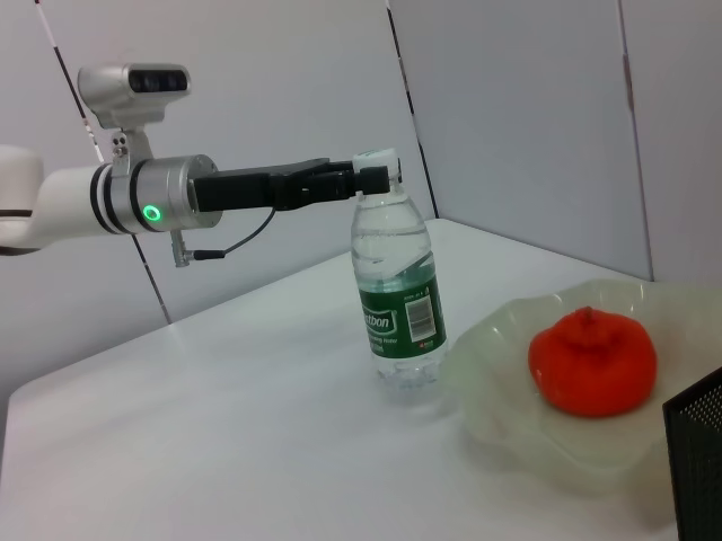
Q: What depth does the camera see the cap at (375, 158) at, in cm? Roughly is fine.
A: ~48 centimetres
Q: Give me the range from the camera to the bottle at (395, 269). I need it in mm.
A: ~495 millimetres
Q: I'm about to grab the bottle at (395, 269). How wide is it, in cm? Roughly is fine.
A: ~6 centimetres
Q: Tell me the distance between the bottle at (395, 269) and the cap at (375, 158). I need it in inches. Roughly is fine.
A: ~3 inches
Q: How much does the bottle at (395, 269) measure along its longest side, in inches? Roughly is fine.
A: ~7 inches
